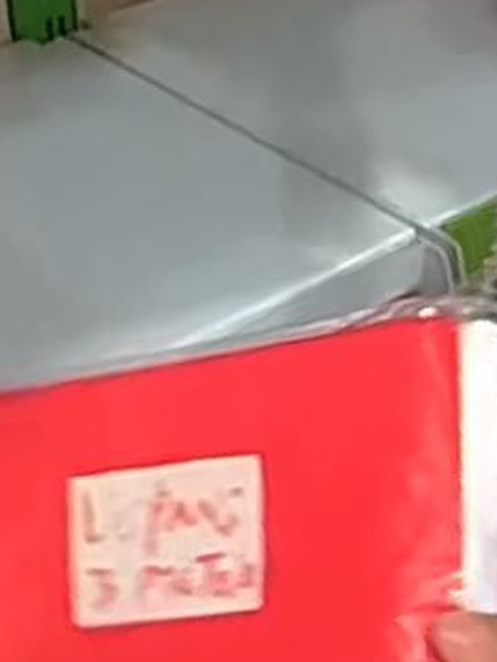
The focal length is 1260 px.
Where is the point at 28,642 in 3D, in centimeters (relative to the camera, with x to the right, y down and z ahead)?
(-7.5, 10.5, 43.8)

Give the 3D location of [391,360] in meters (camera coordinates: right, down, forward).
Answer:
(0.044, 0.009, 0.400)

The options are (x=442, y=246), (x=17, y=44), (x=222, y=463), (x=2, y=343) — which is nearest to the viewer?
(x=222, y=463)

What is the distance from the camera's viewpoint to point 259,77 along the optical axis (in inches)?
30.40

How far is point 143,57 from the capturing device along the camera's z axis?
801mm

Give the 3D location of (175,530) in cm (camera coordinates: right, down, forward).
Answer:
(-2.5, 6.5, 42.5)

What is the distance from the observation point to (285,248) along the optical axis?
24.10 inches

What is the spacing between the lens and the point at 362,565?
0.379 metres

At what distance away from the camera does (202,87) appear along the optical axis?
0.756 m

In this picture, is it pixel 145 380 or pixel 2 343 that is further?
pixel 2 343

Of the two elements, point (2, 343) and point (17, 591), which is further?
point (2, 343)

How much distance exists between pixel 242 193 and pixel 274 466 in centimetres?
26.3

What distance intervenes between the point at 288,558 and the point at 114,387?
9.4 cm

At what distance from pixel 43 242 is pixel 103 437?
0.622 ft

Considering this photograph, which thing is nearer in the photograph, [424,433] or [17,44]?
[424,433]

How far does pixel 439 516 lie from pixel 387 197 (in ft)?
0.984

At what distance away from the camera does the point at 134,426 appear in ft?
1.454

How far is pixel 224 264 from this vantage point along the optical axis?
0.600 m

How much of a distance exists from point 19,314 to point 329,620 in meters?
0.249

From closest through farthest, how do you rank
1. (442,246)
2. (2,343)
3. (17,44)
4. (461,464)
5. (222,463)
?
1. (461,464)
2. (222,463)
3. (2,343)
4. (442,246)
5. (17,44)

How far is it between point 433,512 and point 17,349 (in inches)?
9.51

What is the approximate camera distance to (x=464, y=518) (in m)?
0.371

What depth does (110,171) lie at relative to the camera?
0.661m
